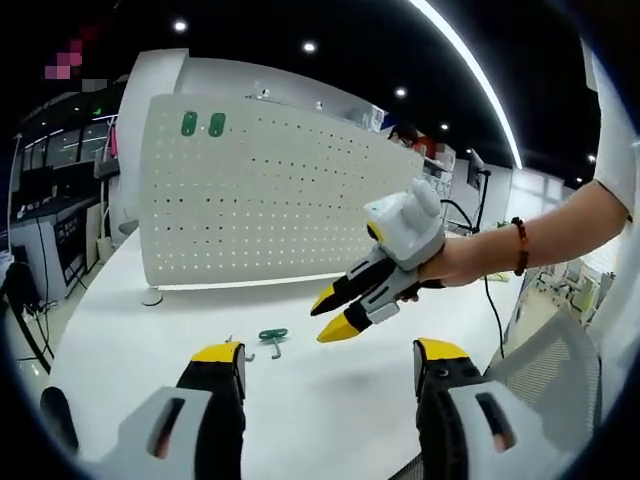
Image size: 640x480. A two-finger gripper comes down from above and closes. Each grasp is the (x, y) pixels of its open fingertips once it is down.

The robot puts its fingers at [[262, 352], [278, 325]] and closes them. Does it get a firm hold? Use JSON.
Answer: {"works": true}

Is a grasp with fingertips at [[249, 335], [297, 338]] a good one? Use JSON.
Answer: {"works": true}

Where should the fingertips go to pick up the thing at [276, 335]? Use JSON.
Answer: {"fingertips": [[252, 335], [294, 338]]}

